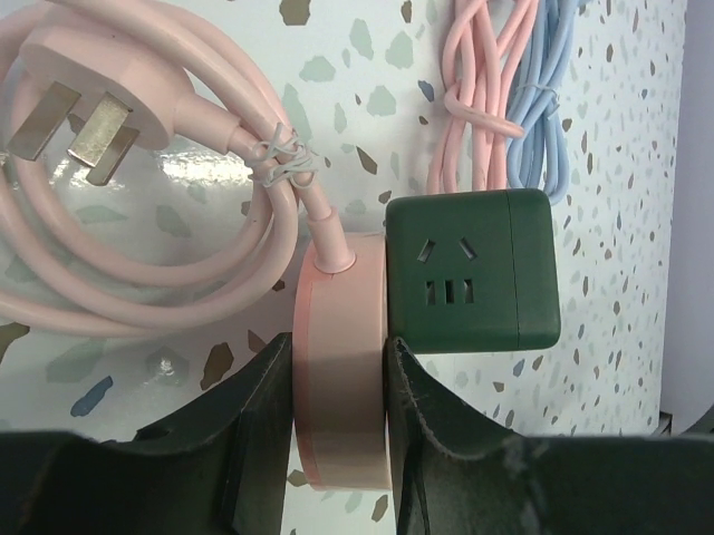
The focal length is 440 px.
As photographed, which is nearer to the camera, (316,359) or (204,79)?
(204,79)

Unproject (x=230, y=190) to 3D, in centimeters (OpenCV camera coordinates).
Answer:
(-5.6, -3.4, 18.1)

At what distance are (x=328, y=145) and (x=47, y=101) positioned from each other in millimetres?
125

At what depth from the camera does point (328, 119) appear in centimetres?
21.0

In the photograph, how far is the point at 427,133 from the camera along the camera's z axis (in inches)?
10.17

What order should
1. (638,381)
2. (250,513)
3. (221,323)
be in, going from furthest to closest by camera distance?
(638,381) > (221,323) > (250,513)

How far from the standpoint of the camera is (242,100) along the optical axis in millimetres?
105

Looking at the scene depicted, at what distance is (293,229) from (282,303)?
7.9cm

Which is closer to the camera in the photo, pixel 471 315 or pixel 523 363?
pixel 471 315

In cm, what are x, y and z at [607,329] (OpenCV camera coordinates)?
(27.3, 6.5, 48.4)

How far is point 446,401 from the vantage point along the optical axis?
0.090 metres

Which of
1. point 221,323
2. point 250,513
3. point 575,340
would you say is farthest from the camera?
point 575,340

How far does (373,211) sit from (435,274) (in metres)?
0.097

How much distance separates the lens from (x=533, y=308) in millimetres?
142

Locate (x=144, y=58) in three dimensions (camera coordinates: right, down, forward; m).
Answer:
(-0.050, -0.049, 0.099)

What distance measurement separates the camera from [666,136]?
0.566 metres

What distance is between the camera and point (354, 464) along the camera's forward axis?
0.134m

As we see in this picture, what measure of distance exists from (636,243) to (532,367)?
265 mm

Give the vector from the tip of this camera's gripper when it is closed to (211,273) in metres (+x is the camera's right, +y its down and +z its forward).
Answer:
(-0.045, -0.024, 0.003)

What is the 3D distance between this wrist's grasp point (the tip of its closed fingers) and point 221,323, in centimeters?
6.3

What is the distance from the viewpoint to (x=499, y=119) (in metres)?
0.221

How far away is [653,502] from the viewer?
31mm

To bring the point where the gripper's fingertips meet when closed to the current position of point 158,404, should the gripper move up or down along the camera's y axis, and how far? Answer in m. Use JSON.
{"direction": "down", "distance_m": 0.028}

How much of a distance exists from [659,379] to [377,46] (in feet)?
2.206

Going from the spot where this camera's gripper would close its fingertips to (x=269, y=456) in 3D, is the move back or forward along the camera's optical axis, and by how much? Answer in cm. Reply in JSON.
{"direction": "back", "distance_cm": 4.8}

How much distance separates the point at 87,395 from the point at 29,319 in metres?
0.034

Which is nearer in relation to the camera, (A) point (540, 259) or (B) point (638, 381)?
(A) point (540, 259)
